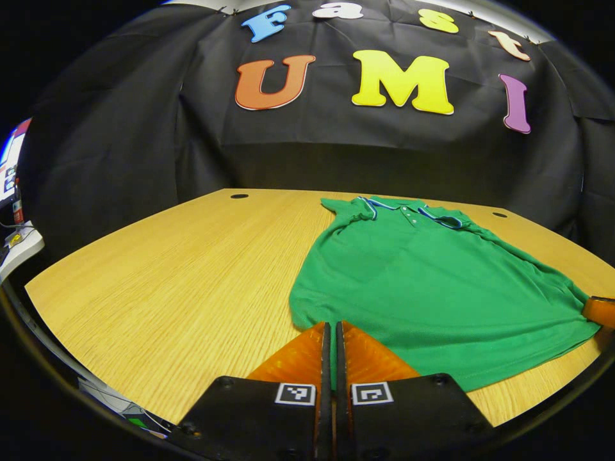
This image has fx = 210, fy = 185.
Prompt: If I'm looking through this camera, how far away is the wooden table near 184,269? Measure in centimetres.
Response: 22.8cm

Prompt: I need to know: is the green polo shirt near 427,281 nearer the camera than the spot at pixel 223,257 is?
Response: yes

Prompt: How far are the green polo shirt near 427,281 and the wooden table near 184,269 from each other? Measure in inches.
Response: 11.6in

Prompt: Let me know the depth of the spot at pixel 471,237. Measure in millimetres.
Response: 281mm

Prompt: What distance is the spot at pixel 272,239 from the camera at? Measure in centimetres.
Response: 31.7cm

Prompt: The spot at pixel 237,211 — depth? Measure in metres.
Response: 0.465m

